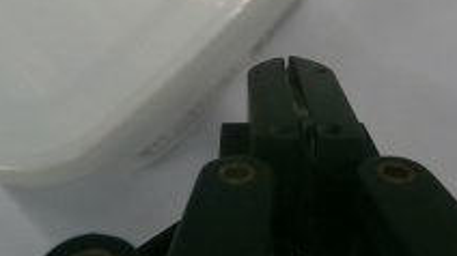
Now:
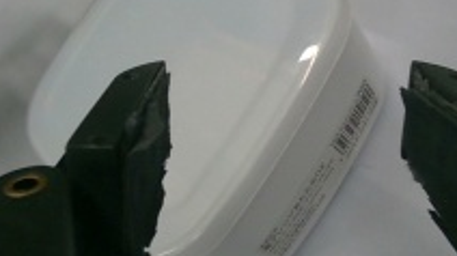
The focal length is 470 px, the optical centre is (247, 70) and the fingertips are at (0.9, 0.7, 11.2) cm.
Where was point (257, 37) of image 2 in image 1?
out of view
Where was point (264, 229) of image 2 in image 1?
[149, 138]
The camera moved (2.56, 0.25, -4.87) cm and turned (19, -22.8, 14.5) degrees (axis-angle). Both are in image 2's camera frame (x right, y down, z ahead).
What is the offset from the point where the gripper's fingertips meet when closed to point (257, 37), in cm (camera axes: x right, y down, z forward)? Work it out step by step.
Match in image 1: out of view, so can't triangulate
Depth by eye ≈ 15.4 cm
Right of the camera = (x − centre x) × depth / focal length = (257 − 247) × 15.4 / 470 = 0.3 cm
Down from the camera = (y − centre y) × depth / focal length = (37 − 70) × 15.4 / 470 = -1.1 cm
Offset = (right, down, depth) − fingertips = (0.3, -1.1, 15.4) − (0.9, 0.7, 11.2) = (-0.6, -1.8, 4.2) cm
Would closing now pinch that exact spot? no
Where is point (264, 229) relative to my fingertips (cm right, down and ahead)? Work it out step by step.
Match in image 1: (149, 138)
Lens distortion: small
Without the rotation = (149, 138) rotated by (-19, 22.8, -14.5) degrees = (383, 314)
Disparity in x = 383 − 264 = 119 px
Pixels from centre = 383 − 247 = 136 px
Depth = (focal length × move right − pixels from centre × move ahead) / disparity = (470 × 2.56 − 136 × (-4.87)) / 119 = (1203.2 − (-662.32)) / 119 = 1865.52 / 119 = 15.7 cm
Right of the camera = (x − centre x) × depth / focal length = (264 − 247) × 15.7 / 470 = 0.6 cm
Down from the camera = (y − centre y) × depth / focal length = (229 − 70) × 15.7 / 470 = 5.3 cm
Offset = (right, down, depth) − fingertips = (0.6, 5.3, 15.7) − (0.9, 0.7, 11.2) = (-0.3, 4.6, 4.5) cm
Would closing now pinch that exact spot? no
